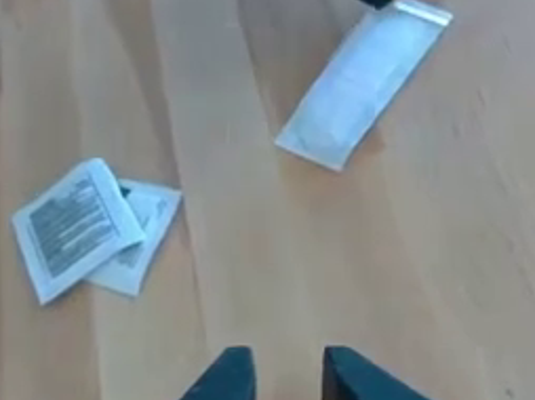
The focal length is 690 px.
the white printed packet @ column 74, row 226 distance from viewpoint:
30 centimetres
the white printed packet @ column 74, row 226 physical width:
5 centimetres
